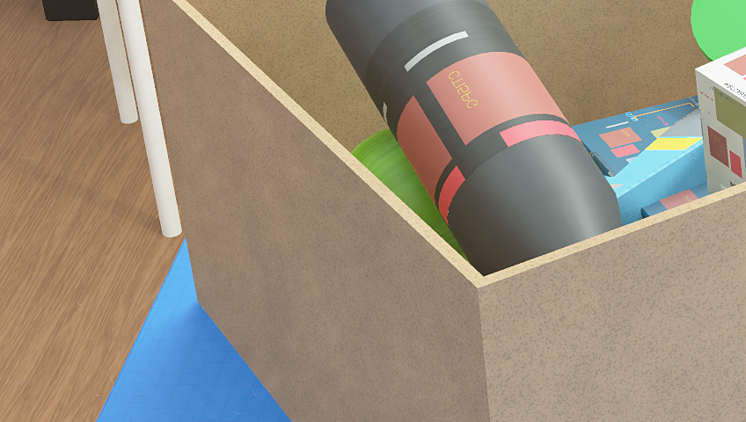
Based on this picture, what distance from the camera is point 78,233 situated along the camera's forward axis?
2.688m

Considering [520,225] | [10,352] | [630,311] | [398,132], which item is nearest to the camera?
[630,311]

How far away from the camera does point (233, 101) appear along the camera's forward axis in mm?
707

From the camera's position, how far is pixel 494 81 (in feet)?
2.294

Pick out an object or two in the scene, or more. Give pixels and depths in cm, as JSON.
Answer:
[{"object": "bottle", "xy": [476, 127], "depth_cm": 68.9}]

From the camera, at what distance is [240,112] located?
0.703 meters

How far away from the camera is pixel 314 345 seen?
71.0 cm

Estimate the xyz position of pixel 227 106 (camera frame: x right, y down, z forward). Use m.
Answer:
(-0.056, -0.040, 0.717)

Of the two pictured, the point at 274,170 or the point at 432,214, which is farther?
the point at 432,214

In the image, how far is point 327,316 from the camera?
0.683 metres

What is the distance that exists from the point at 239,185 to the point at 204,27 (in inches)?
2.55

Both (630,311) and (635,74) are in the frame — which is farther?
(635,74)

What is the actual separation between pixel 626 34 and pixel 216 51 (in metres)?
0.269

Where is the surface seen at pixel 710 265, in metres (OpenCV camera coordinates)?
(0.105, 0.017, 0.576)

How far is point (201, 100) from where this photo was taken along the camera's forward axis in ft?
2.458

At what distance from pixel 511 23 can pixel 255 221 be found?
0.656 ft

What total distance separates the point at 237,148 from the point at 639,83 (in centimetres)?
27.3

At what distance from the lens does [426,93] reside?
70.5cm
